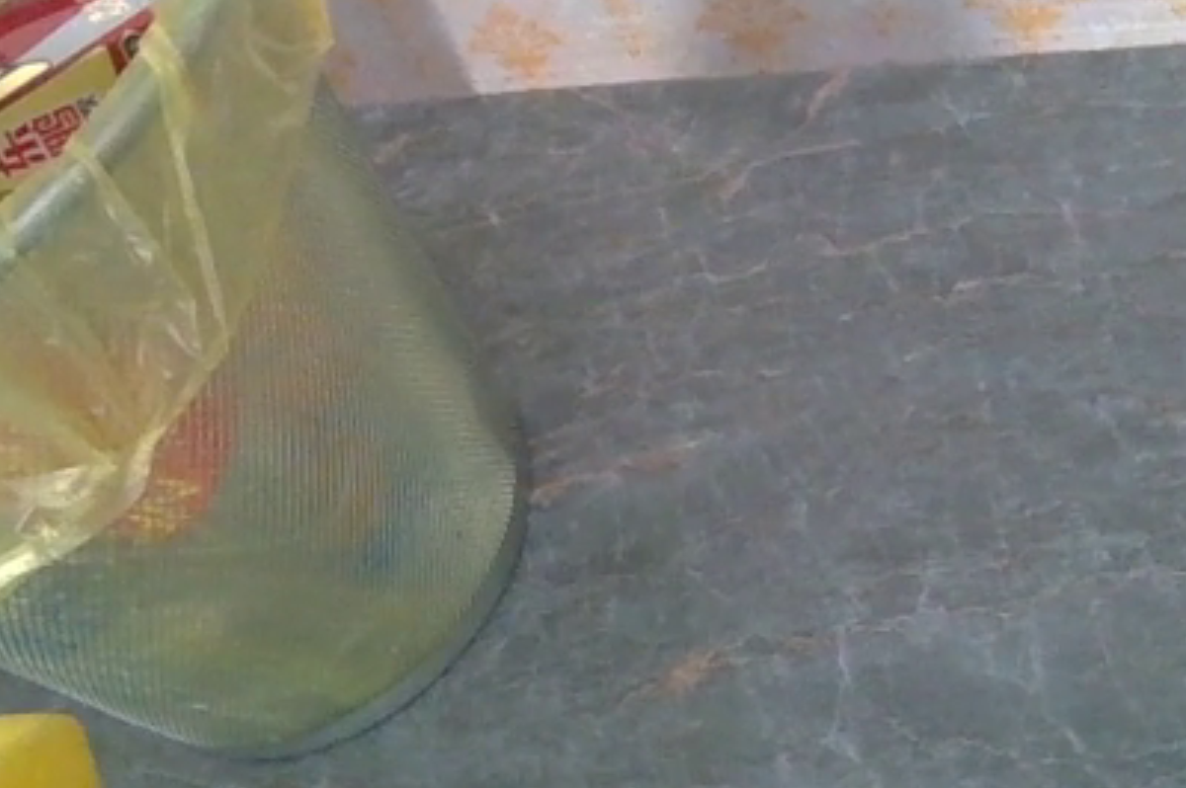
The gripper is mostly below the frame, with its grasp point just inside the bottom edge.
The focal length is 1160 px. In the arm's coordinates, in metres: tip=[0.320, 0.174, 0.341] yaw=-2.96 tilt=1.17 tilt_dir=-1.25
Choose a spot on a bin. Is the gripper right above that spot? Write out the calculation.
Bin: at (167, 448)
Spot straight below the gripper: below the picture
Offset right in the picture ~ -0.187 m
Offset up in the picture ~ 0.149 m
Picture right, in the arm's axes = (cos(yaw), sin(yaw)) = (cos(-2.96), sin(-2.96)) = (-0.984, -0.181)
Picture up, in the arm's axes = (-sin(yaw), cos(yaw)) = (0.181, -0.984)
Move = offset right * picture right + offset up * picture up = -0.187 * (-0.984, -0.181) + 0.149 * (0.181, -0.984) = (0.211, -0.113) m
New position = tip + move = (0.320, 0.174) + (0.211, -0.113) = (0.531, 0.061) m
Distance to move = sqrt(0.211**2 + (-0.113)**2) = 0.239 m
Lined up (within 0.02 m)? 0.239 >= 0.02, so no
